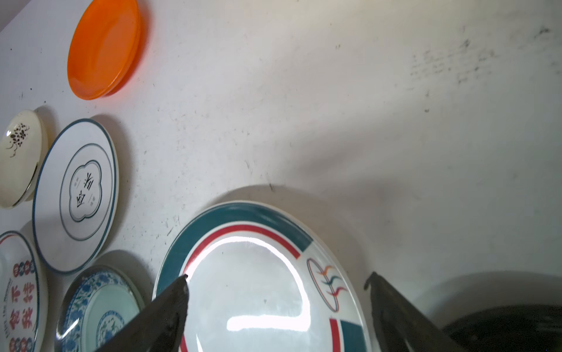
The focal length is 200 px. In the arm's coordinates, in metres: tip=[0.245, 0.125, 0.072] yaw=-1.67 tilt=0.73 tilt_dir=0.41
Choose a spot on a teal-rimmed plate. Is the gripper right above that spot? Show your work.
Teal-rimmed plate: at (274, 298)
Where the gripper would land: (308, 261)
Offset right in the picture ≈ -0.031 m
Offset up in the picture ≈ -0.031 m
Picture right, in the arm's axes = (cos(yaw), sin(yaw)) = (cos(-1.67), sin(-1.67)) = (-0.099, -0.995)
Picture up, in the arm's axes = (-sin(yaw), cos(yaw)) = (0.995, -0.099)
Move = offset right * picture right + offset up * picture up = -0.031 * (-0.099, -0.995) + (-0.031) * (0.995, -0.099) = (-0.028, 0.034) m
New position = tip + move = (0.245, 0.125) + (-0.028, 0.034) = (0.217, 0.159) m
Distance to move = sqrt((-0.028)^2 + 0.034^2) = 0.044 m
Lined up (within 0.02 m)? 0.044 >= 0.02, so no
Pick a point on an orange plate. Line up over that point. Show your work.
Orange plate: at (104, 44)
Where the gripper would land: (308, 261)
Offset right in the picture ≈ -0.300 m
Offset up in the picture ≈ 0.251 m
Picture right, in the arm's axes = (cos(yaw), sin(yaw)) = (cos(-1.67), sin(-1.67)) = (-0.099, -0.995)
Picture up, in the arm's axes = (-sin(yaw), cos(yaw)) = (0.995, -0.099)
Move = offset right * picture right + offset up * picture up = -0.300 * (-0.099, -0.995) + 0.251 * (0.995, -0.099) = (0.279, 0.274) m
New position = tip + move = (0.245, 0.125) + (0.279, 0.274) = (0.524, 0.399) m
Distance to move = sqrt(0.279^2 + 0.274^2) = 0.391 m
Already lined up (within 0.02 m)? 0.391 >= 0.02, so no
